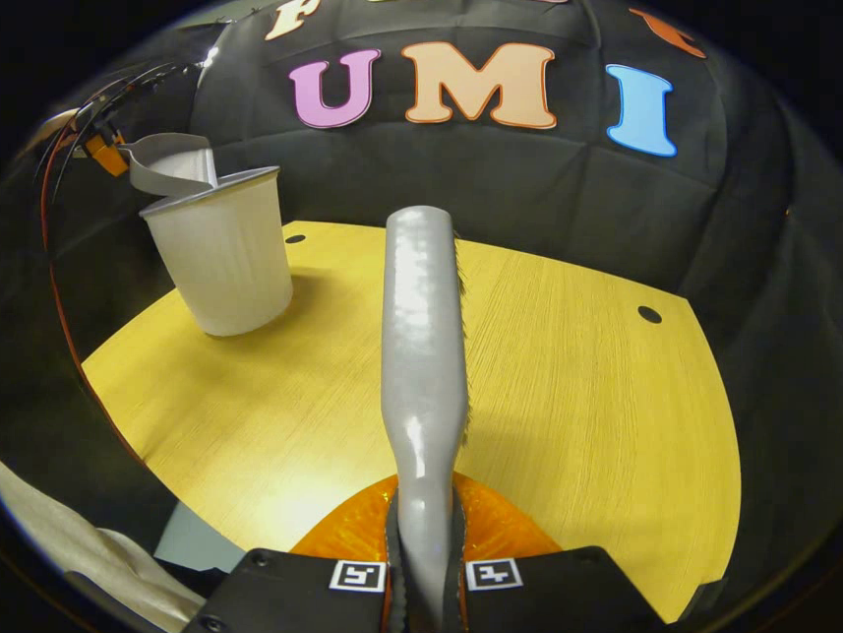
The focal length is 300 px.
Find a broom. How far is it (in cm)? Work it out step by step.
Pixel: (423, 349)
Opposite edges: (383, 416), (466, 416)
Apparent size = 466 - 383 = 83 px
Real size ~ 3.1 cm
Depth = focal length * real size / apparent size = 300 * 3.1 / 83 = 11.2 cm
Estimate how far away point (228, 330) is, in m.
0.30
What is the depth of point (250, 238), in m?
0.24
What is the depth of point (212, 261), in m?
0.22
